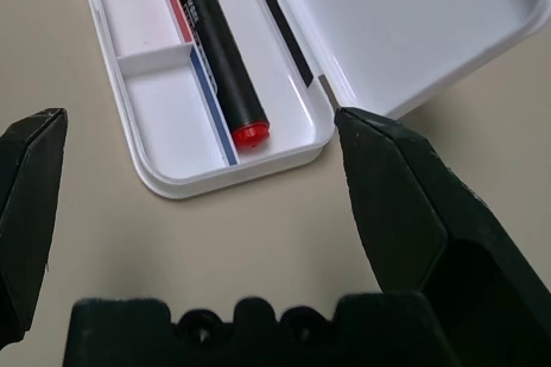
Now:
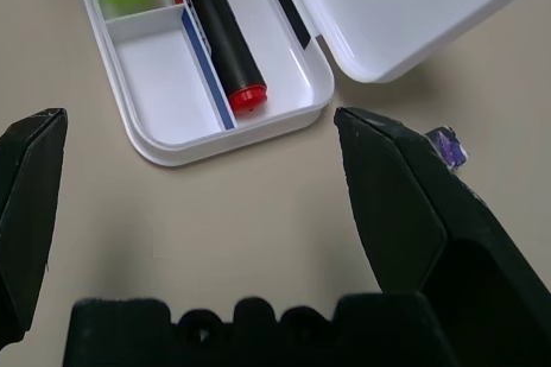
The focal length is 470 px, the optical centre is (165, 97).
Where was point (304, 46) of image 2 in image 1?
[307, 85]
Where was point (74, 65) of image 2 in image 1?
[86, 99]
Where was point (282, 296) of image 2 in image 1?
hidden
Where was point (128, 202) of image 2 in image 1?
[134, 233]
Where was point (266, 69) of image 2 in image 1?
[270, 107]
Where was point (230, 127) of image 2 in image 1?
[234, 163]
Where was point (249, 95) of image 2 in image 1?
[253, 132]
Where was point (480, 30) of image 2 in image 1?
[483, 71]
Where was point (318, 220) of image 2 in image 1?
[318, 256]
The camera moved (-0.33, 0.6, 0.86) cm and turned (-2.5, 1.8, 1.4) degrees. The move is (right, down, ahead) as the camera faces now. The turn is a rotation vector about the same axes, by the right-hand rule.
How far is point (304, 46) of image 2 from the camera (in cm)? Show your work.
Match in image 1: (307, 85)
Lens distortion: small
Corrected for the turn = (307, 85) rotated by (2.5, -1.8, -1.4) degrees = (291, 61)
Shift in y = 61 - 46 = 15 px
Pixels from centre = 61 - 97 = -36 px
Depth = (focal length * move down - pixels from centre * move ahead) / shift = (470 * 0.6 - (-36) * 0.86) / 15 = (282 - (-30.96)) / 15 = 312.96 / 15 = 20.9 cm
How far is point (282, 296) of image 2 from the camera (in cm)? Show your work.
Match in image 1: hidden, so can't triangulate
Estimated depth: about 16.9 cm
